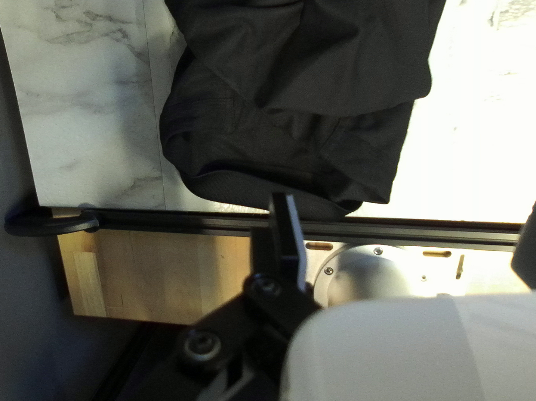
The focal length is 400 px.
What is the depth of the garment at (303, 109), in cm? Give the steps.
Real size: about 21.5 cm
Opposite edges: (163, 109), (411, 109)
Size in pixels = 411 - 163 = 248 px
Distance from the camera = focal length * real size / size in pixels = 400 * 21.5 / 248 = 34.7 cm
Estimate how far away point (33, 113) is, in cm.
44.0
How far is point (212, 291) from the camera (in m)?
0.495
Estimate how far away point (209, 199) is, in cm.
40.3
